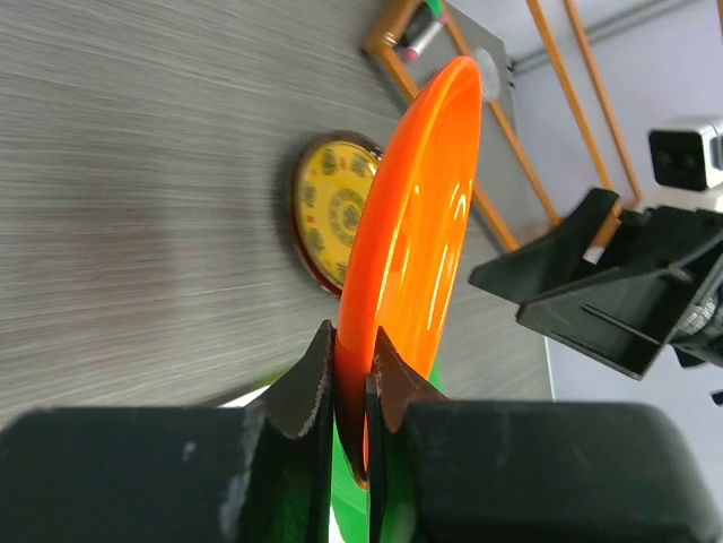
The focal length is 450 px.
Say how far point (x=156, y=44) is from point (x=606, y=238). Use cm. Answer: 34.3
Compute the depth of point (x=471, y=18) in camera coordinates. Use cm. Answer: 66.0
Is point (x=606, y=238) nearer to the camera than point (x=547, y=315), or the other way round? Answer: point (x=547, y=315)
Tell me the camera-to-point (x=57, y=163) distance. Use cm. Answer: 25.2
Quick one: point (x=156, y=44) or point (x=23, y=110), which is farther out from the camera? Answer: point (x=156, y=44)
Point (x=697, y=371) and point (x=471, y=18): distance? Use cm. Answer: 64.3
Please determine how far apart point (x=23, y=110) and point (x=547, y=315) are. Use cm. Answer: 31.1
